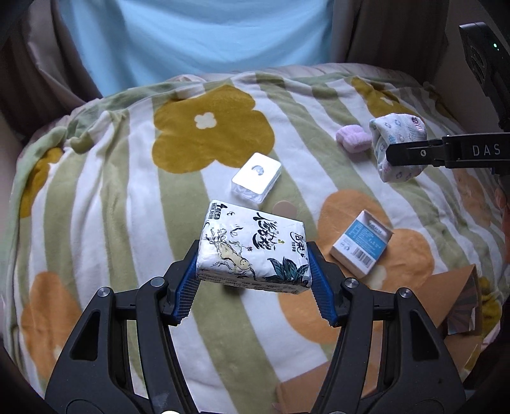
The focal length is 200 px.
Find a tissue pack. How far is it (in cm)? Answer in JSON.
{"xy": [253, 252], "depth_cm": 9.8}
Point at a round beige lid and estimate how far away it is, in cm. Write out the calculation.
Pixel: (284, 209)
Opposite edges: (273, 206), (297, 211)
Apparent size = sqrt((297 - 273)^2 + (211 - 206)^2) = 25 px
True size ≈ 3.4 cm
Distance from the camera = focal length * true size / apparent size = 200 * 3.4 / 25 = 27.2 cm
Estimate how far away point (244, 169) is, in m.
0.31
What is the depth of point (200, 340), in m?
0.21
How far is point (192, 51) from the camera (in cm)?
63.4
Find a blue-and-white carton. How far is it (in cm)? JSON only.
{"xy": [362, 247], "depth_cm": 24.7}
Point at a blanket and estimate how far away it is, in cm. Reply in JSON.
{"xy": [95, 197], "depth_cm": 26.7}
